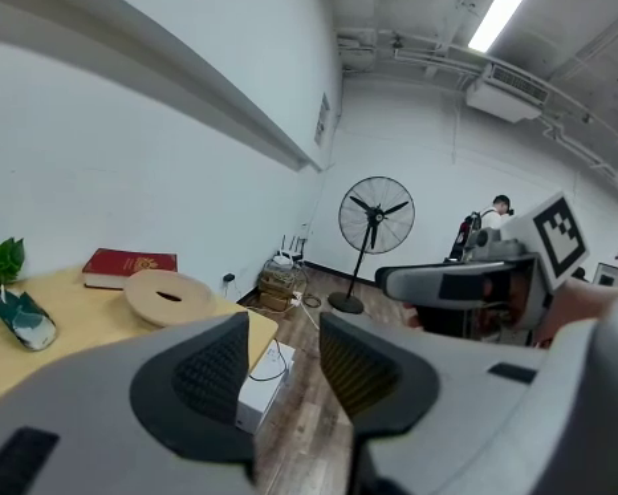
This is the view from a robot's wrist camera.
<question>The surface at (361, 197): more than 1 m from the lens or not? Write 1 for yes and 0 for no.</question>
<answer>1</answer>
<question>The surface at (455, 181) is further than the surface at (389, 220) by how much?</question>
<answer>around 0.55 m</answer>
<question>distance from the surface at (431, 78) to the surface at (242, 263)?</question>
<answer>around 3.75 m</answer>
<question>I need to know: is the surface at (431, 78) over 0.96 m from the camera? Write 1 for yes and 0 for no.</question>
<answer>1</answer>
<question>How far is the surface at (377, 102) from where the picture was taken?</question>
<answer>around 2.57 m</answer>
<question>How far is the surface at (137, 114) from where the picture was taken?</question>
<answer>around 0.44 m</answer>
